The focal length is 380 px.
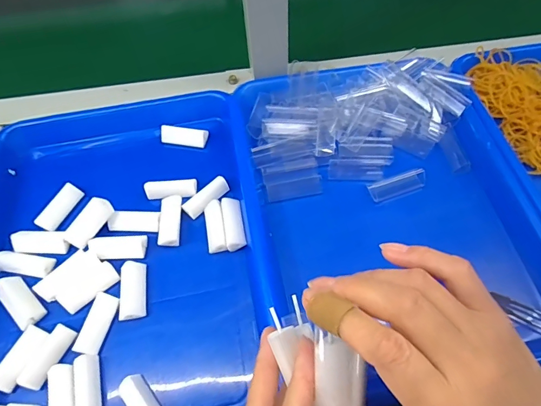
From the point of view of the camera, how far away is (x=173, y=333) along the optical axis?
314mm

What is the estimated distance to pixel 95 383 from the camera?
0.955 feet

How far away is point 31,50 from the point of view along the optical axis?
111.4 centimetres

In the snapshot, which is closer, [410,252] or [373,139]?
[410,252]

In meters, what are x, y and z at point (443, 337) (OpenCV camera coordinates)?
(0.080, 0.062, 0.172)

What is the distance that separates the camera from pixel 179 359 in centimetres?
30.5

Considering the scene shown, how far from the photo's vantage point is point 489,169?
0.352 meters

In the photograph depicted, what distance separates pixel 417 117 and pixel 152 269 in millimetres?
297

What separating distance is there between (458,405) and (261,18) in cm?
35.2

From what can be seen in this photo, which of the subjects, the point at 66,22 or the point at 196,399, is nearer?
the point at 196,399

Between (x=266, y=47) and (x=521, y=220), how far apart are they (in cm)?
29.9

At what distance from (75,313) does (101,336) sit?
1.32 inches

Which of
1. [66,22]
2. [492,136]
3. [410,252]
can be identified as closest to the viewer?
[410,252]

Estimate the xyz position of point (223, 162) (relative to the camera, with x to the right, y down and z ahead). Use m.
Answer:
(-0.047, -0.042, 0.391)

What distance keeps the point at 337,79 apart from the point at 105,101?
264 mm

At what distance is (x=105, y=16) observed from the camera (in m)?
1.213

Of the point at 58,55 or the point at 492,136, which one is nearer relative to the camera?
the point at 492,136

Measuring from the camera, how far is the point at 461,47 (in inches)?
16.95

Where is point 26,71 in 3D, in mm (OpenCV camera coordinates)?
(-696, -376, 1126)

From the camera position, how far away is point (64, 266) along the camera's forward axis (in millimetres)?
336

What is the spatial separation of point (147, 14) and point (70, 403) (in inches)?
51.02

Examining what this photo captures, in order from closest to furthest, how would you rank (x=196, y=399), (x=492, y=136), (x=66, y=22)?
(x=196, y=399)
(x=492, y=136)
(x=66, y=22)

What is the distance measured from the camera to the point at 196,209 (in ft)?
1.182
